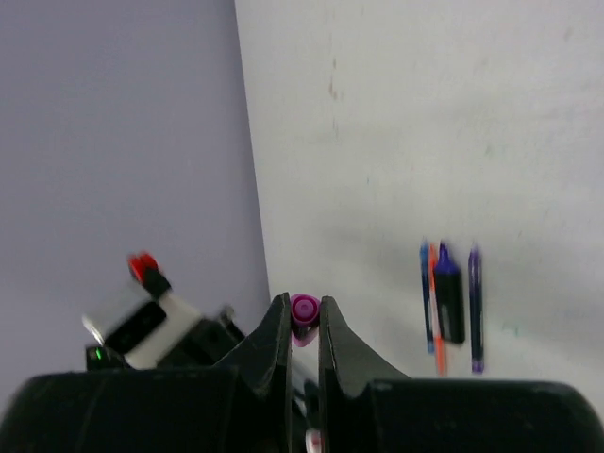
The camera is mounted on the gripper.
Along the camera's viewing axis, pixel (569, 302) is 26 centimetres out.
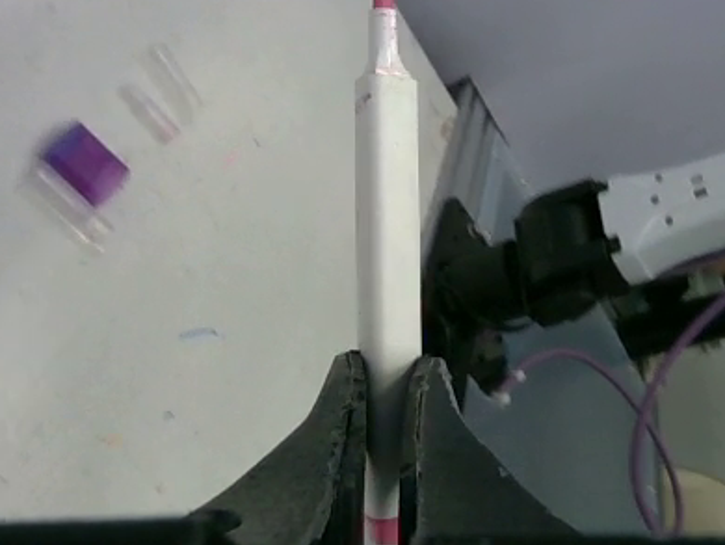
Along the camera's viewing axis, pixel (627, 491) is 82 centimetres out.
